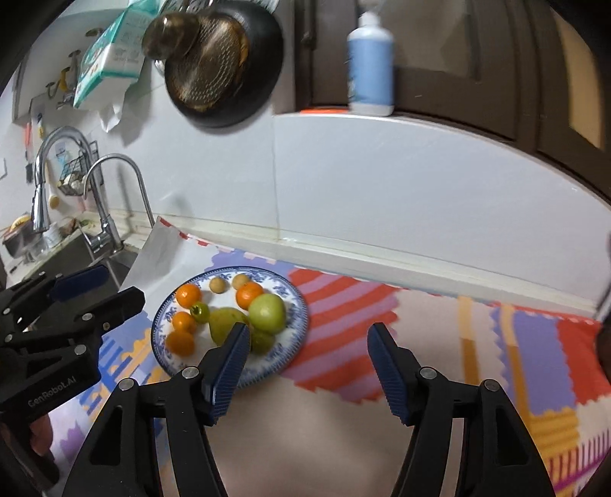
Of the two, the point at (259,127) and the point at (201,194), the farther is the point at (201,194).
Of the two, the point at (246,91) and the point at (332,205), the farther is the point at (332,205).
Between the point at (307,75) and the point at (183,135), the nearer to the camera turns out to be the point at (307,75).
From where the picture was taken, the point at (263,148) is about 312 mm away.
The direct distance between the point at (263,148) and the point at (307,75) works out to 144 mm.
